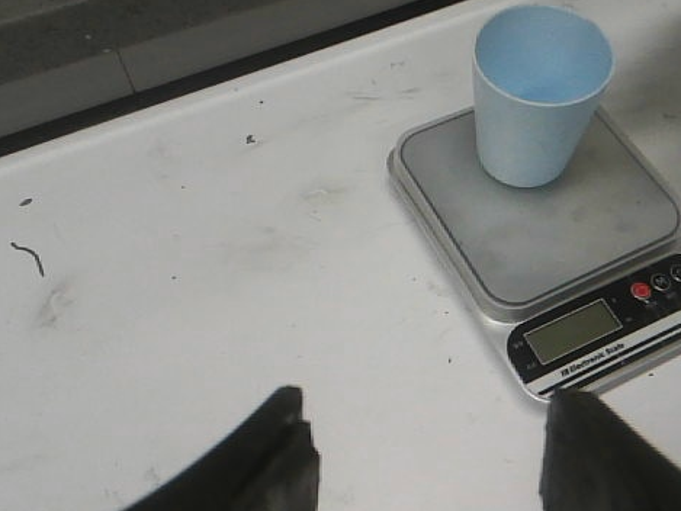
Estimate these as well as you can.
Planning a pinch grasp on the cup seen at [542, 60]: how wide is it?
approx. 6.7 centimetres
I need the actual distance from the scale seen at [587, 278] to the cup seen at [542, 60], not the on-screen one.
approx. 12.9 centimetres
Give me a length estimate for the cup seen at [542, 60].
approx. 9.8 centimetres
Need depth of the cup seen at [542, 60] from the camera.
approx. 41.6 centimetres
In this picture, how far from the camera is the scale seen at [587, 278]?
approx. 40.7 centimetres
